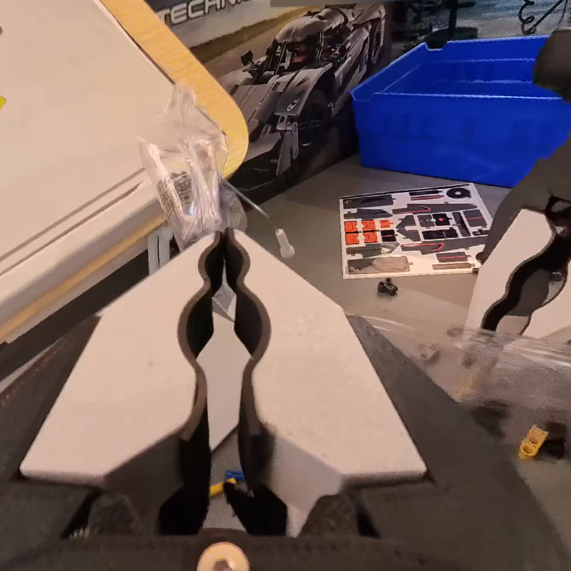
The distance between the lens and the blue bin at column 447, row 125 is 49.2 cm.
The camera's distance to the spot at column 456, row 119 comes out to 48.1 cm.
The distance between the lens and the spot at column 28, row 399 is 7.0 cm.
From the viewpoint of this photo, the spot at column 387, row 205 is 51.5 cm away.
Comparing the spot at column 326, row 145 and the spot at column 256, row 8, the more distant object is the spot at column 326, row 145.
The direct distance between the blue bin at column 447, row 125 and the spot at column 326, row 145 works out to 15.6 cm.
The distance between the lens and the spot at column 484, row 396 is 28.6 cm.
